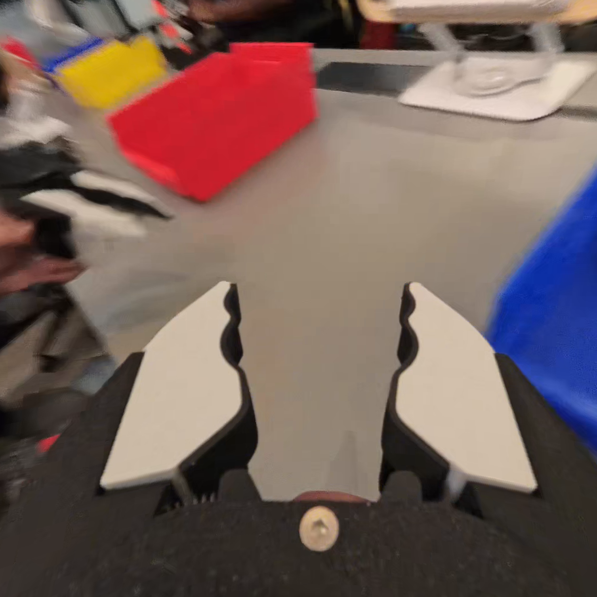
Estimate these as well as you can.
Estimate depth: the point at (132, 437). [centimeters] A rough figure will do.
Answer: 7cm
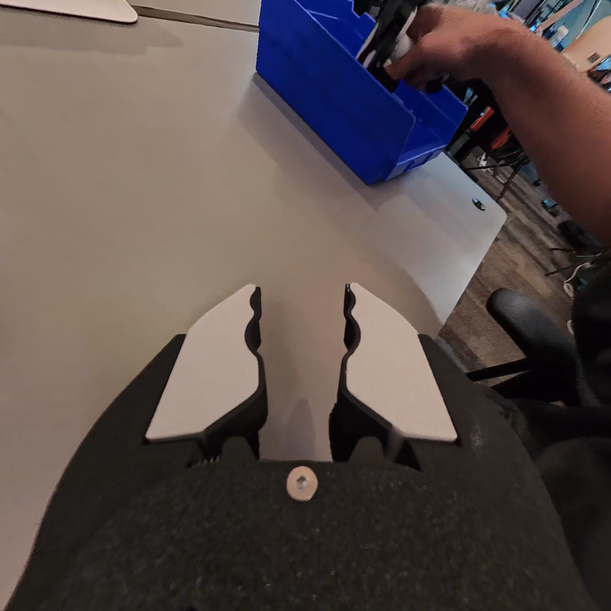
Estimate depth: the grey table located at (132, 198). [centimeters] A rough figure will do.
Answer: 22cm
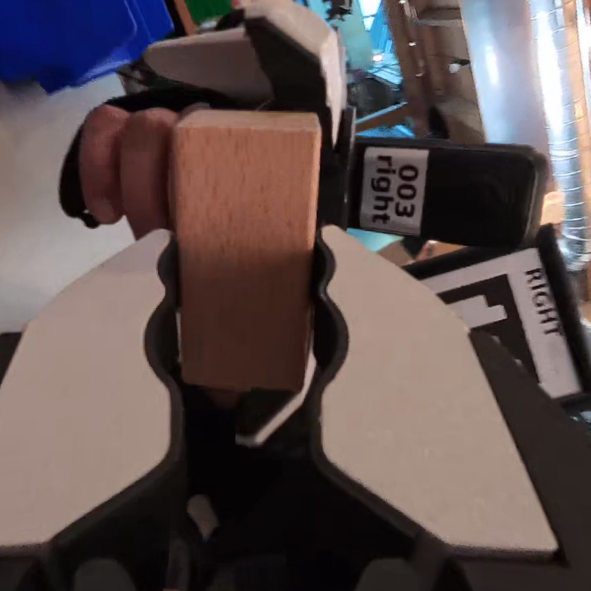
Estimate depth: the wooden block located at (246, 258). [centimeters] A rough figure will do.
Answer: 12cm
